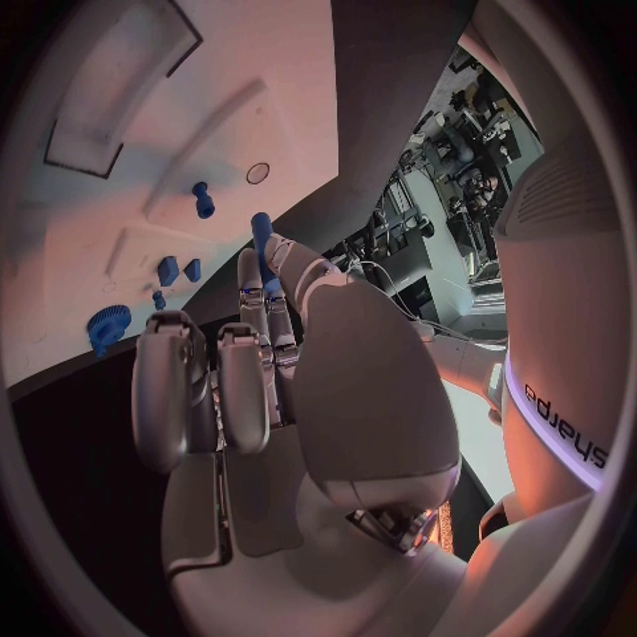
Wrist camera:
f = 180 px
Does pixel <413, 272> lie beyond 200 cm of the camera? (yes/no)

no

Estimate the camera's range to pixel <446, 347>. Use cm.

approximately 36.6 cm

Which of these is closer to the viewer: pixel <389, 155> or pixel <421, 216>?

pixel <389, 155>

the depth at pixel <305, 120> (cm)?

approximately 10.8 cm

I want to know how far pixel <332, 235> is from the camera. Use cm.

approximately 50.6 cm

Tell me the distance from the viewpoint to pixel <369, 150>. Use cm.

approximately 19.5 cm

